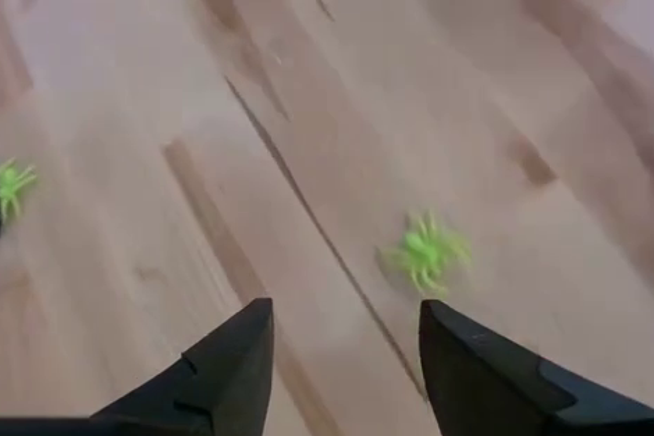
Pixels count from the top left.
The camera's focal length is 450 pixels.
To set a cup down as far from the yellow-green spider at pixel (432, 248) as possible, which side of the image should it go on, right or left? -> Left.
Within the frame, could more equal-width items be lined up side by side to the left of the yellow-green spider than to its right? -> Yes.
